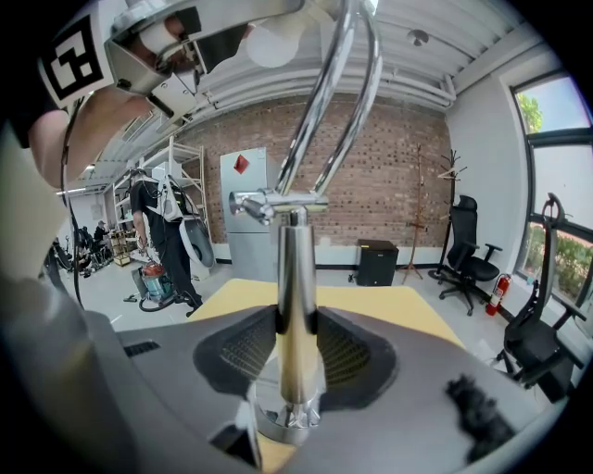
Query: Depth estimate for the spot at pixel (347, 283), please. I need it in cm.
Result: 169.0 cm
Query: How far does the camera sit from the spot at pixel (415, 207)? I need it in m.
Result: 1.653 m
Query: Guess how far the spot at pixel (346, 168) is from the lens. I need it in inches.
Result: 66.5 in
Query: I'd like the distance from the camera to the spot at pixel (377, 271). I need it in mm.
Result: 1464 mm
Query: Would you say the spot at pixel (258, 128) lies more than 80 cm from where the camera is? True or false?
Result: true
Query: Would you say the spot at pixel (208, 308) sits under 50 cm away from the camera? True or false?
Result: true
